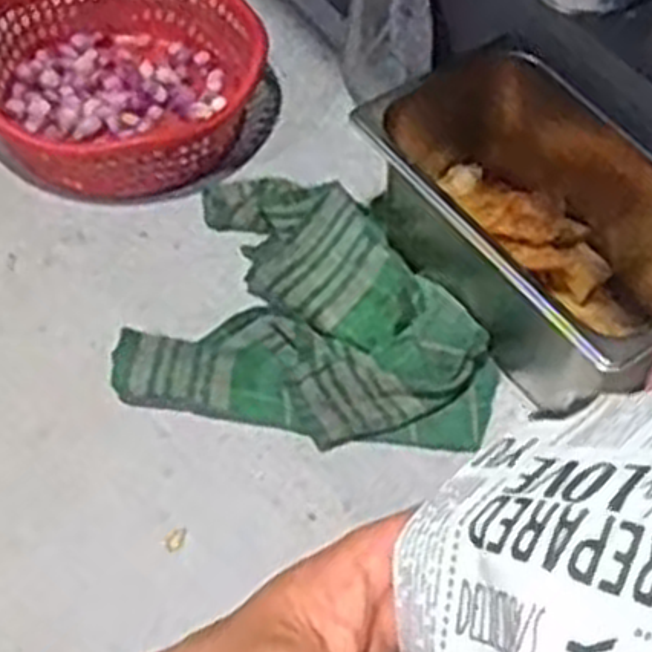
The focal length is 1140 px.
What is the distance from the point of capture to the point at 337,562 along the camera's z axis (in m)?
0.347

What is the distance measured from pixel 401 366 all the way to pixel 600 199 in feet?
0.701

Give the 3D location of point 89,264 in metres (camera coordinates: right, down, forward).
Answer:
(-0.175, -0.046, 0.879)

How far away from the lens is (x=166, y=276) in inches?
33.97

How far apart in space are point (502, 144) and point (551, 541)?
616 mm

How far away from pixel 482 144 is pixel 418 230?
0.299 ft

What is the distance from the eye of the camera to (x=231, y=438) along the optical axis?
2.578ft

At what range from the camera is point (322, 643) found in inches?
13.21

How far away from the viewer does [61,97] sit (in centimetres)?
97.1

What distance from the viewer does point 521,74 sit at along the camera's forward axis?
33.07 inches

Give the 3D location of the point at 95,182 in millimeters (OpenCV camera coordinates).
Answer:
(-175, -110, 904)

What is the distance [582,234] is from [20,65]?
48.4cm

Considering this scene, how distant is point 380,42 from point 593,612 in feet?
2.519

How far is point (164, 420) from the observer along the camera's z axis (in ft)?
2.590

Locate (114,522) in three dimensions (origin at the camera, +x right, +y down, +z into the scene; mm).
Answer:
(-136, 127, 761)

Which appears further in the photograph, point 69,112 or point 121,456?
point 69,112

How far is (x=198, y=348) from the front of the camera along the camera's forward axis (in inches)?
32.21

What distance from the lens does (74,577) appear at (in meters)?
0.747

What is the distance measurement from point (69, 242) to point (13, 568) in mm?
260
